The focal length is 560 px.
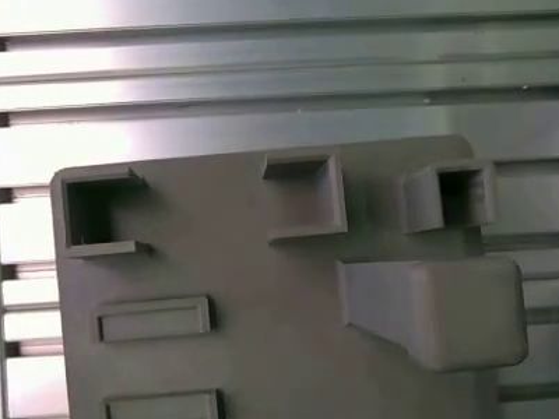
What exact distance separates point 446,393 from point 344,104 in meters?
0.159

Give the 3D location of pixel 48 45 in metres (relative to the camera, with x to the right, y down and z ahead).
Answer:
(-0.122, -0.087, 0.290)

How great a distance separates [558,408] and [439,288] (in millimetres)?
202

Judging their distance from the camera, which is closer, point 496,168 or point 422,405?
point 422,405

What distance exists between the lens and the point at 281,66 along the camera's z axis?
298 millimetres

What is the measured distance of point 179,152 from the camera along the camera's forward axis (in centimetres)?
28.8

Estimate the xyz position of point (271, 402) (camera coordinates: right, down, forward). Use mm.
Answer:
(-4, 97, 273)

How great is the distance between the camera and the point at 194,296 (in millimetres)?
267

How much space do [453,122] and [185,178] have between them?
14.4cm

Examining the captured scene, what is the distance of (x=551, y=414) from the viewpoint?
0.964 feet

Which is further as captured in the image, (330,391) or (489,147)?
(489,147)

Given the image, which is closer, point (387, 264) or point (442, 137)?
point (387, 264)

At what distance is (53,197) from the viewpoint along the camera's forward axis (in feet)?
0.819

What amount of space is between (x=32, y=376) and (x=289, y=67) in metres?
0.209

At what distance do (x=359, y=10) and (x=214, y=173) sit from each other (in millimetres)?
117

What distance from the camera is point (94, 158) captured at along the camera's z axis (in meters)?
0.284

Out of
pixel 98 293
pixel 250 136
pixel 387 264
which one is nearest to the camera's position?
pixel 387 264

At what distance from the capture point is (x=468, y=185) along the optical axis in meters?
0.268

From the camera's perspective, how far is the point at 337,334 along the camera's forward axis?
0.279 metres

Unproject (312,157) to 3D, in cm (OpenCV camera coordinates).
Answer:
(1.4, -2.3, 24.9)

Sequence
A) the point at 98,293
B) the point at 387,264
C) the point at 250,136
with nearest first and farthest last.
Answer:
the point at 387,264, the point at 98,293, the point at 250,136

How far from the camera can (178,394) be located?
0.864 feet

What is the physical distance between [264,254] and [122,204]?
0.077 m
